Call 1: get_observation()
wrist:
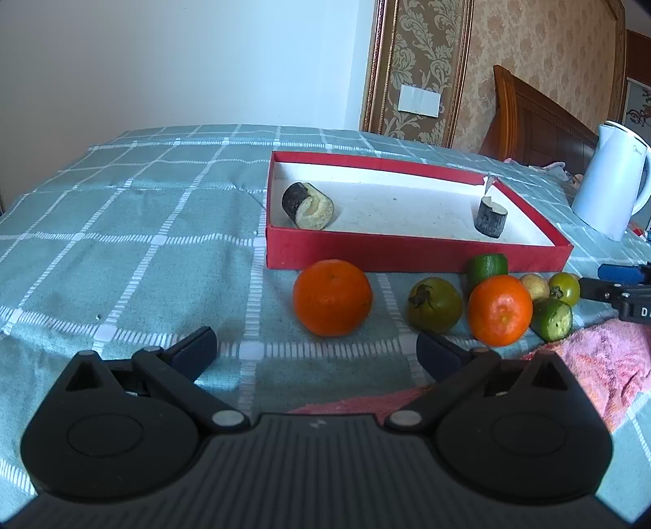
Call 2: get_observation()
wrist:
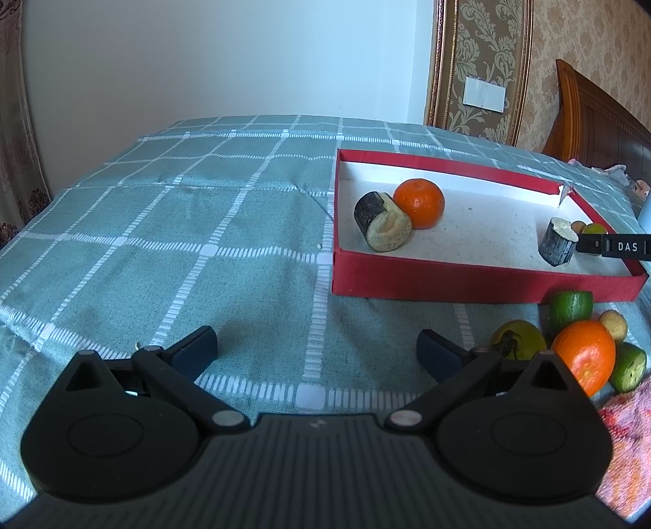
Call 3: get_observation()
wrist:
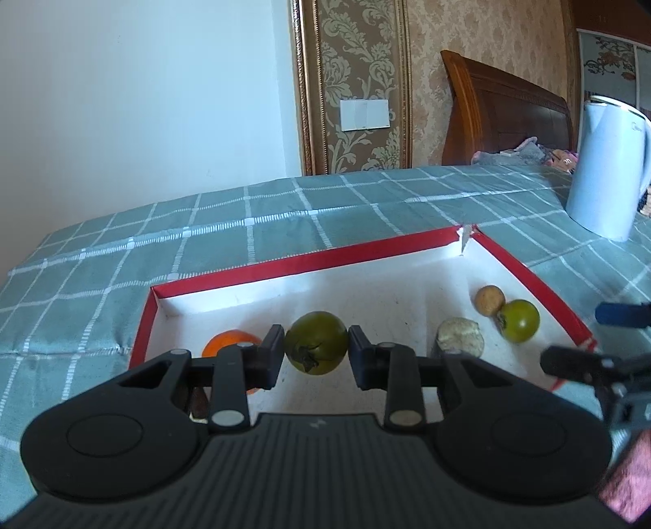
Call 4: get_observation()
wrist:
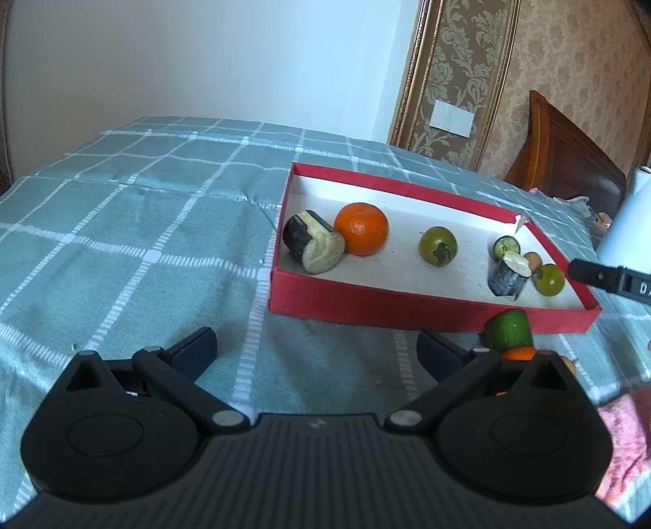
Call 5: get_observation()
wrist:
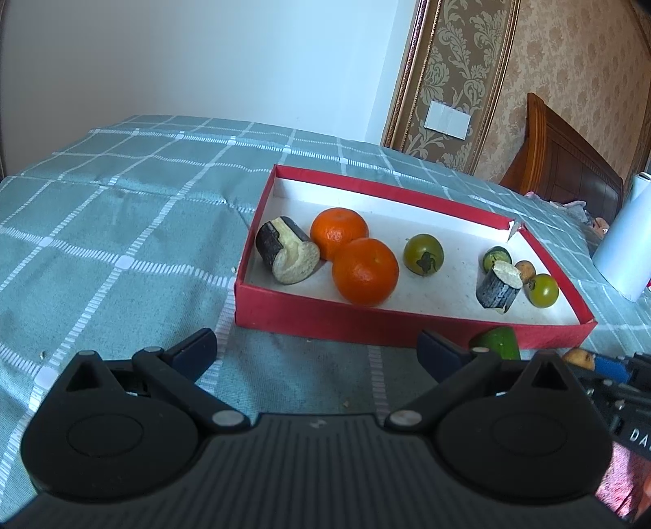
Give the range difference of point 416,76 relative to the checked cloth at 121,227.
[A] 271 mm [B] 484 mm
B

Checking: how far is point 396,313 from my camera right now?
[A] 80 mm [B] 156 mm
B

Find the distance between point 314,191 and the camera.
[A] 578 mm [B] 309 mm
B

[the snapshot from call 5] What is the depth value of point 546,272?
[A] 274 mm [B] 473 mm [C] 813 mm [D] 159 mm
A

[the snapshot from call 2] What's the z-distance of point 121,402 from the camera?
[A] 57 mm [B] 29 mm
A

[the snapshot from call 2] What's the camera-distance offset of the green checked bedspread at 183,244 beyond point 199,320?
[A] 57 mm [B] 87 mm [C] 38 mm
A

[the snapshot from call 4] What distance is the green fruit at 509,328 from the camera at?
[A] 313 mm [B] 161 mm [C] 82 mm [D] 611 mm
B

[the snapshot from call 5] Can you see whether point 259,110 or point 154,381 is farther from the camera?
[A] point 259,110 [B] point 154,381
A

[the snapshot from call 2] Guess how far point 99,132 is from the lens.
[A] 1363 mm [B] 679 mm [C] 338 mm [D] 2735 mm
B

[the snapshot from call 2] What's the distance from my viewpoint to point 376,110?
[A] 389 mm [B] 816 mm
B

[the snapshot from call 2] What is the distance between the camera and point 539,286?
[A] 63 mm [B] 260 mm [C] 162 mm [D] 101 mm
C

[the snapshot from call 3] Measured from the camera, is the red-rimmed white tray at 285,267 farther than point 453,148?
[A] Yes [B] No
B

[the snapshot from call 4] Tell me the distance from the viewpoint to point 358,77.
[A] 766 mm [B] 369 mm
A

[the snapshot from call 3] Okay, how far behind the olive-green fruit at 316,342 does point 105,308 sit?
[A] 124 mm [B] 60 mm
A

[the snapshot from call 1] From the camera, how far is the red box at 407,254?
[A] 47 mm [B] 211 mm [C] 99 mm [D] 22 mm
B

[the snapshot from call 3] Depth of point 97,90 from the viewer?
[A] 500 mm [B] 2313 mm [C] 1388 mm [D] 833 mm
A

